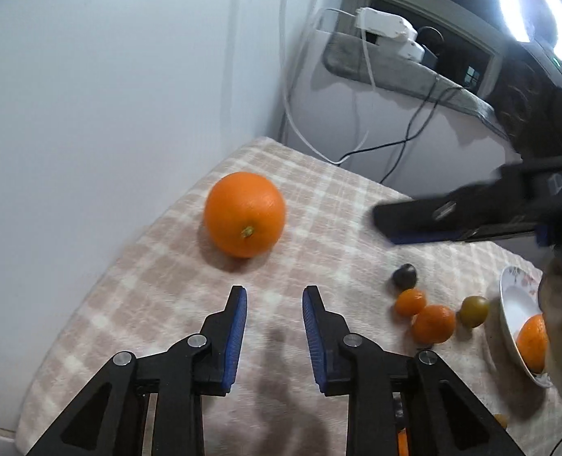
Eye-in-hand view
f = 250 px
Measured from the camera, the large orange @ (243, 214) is 174 millimetres away.
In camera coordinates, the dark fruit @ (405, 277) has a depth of 210 millimetres.
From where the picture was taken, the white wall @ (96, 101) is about 104 millimetres away.
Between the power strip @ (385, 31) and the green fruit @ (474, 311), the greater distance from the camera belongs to the power strip.
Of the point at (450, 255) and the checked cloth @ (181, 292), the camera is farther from the point at (450, 255).
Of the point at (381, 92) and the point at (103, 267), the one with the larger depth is the point at (381, 92).
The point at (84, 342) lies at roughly 120 millimetres from the camera.
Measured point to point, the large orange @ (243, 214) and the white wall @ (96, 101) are 127 millimetres apart.
